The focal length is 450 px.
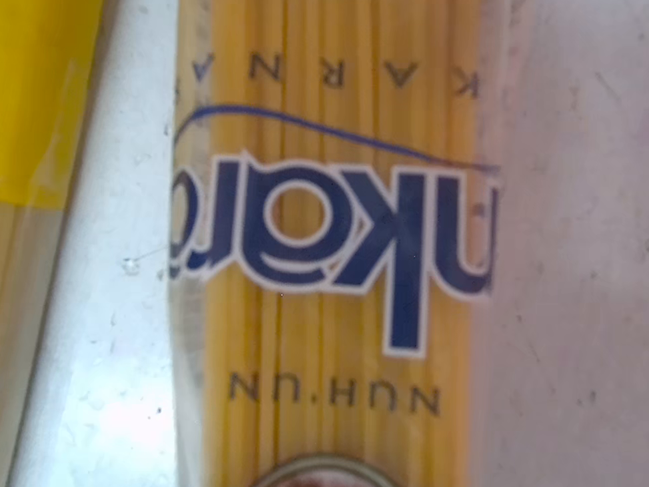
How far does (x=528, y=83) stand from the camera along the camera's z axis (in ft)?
0.360

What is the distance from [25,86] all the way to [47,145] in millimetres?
13

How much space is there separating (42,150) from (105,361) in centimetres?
5.2

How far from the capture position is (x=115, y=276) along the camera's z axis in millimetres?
117

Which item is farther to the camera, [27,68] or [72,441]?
[72,441]

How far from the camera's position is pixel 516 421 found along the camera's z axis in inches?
4.33

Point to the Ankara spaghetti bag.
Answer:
[341, 202]

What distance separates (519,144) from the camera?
0.110 metres

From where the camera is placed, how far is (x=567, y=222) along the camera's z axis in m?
0.109

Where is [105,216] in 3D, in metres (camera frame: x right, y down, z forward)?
(-0.057, -0.006, 0.117)

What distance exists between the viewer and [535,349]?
0.360 feet

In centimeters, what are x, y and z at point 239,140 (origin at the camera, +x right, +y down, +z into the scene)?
(-1.2, -1.3, 6.2)

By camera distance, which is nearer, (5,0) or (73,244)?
(5,0)

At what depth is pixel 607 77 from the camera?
0.355 feet

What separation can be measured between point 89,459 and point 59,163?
73mm

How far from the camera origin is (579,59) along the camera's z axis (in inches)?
4.28

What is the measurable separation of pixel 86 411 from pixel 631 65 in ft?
0.523
